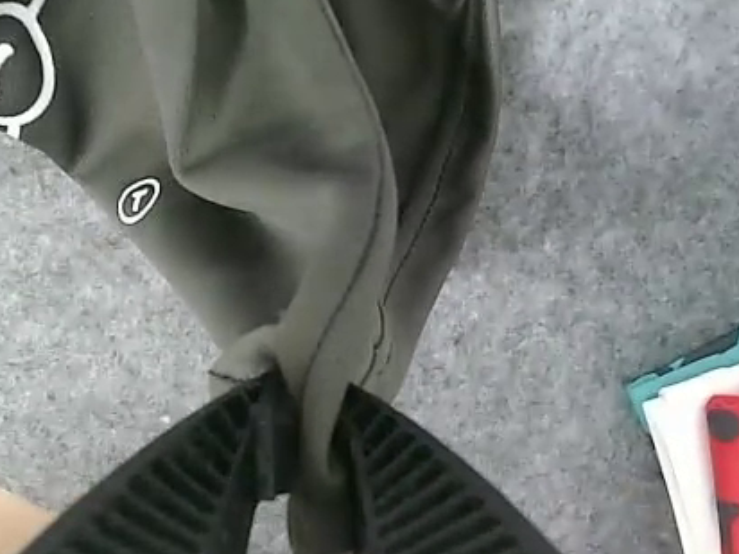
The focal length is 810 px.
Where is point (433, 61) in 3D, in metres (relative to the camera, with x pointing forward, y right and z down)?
(0.207, 0.016, -0.055)

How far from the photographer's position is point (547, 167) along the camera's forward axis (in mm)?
227

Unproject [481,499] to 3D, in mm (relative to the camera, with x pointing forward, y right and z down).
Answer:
(102, 14, 28)

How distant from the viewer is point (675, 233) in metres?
0.235

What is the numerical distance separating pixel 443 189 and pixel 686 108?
0.242ft

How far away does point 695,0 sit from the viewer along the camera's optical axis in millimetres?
217

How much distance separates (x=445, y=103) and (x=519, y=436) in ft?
0.337

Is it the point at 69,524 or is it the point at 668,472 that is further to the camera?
the point at 668,472

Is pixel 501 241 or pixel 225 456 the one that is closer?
pixel 225 456

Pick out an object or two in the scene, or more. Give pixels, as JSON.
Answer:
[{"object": "olive shirt", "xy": [259, 103]}]

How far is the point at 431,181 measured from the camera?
209 mm

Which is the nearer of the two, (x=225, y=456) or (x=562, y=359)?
(x=225, y=456)

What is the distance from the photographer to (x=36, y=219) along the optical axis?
0.725 ft

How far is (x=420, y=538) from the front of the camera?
96 mm

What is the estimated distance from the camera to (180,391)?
234mm

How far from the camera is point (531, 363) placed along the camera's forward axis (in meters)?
0.240

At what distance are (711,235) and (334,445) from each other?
0.157 metres

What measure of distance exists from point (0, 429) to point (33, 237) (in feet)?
0.188
